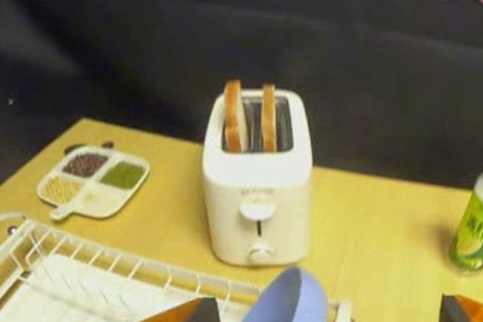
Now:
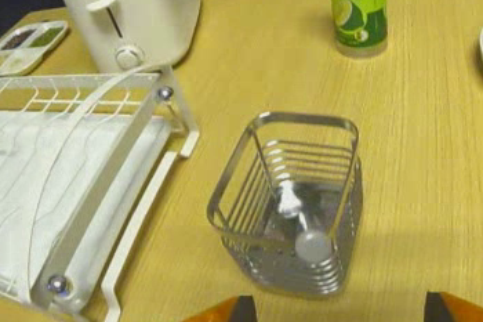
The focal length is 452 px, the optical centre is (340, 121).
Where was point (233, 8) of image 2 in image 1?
[339, 200]
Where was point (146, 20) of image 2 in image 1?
[287, 226]
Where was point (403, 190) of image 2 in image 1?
out of view
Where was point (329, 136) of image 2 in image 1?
out of view
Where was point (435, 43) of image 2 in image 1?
out of view
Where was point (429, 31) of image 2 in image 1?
out of view
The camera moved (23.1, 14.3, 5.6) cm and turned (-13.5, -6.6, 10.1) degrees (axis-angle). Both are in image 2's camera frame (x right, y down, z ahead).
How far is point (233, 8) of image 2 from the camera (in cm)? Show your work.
In image 1: (339, 200)
Lens distortion: too large to triangulate
Depth by eye ≈ 61.4 cm
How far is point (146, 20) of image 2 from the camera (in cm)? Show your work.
In image 1: (287, 226)
Lens distortion: too large to triangulate
Depth by eye ≈ 45.5 cm
